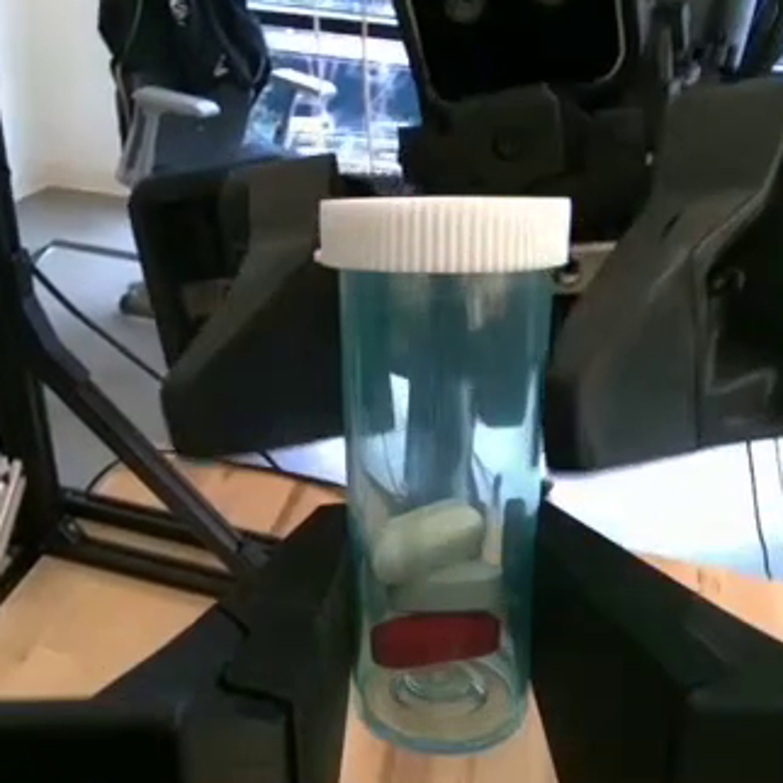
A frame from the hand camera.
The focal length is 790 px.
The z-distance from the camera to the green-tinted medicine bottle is 8.5 centimetres.
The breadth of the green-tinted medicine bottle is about 2.2 centimetres.
